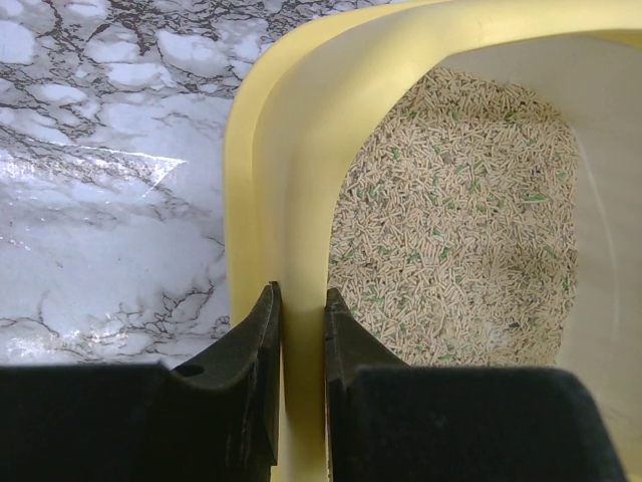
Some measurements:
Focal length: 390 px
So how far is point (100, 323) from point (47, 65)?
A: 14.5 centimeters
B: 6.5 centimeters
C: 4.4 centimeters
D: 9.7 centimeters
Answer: A
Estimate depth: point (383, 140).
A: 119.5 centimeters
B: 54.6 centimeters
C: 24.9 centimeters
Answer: C
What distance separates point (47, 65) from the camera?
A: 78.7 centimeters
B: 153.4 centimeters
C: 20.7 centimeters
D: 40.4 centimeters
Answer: C
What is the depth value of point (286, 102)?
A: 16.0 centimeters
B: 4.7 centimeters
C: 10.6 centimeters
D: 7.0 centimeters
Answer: A
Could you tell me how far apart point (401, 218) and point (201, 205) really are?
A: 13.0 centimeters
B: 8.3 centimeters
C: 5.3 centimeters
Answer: A
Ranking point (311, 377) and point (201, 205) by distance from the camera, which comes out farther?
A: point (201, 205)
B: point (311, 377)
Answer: A
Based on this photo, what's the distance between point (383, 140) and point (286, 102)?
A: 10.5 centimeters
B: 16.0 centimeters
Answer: A
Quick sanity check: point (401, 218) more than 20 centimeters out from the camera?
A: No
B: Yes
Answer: B
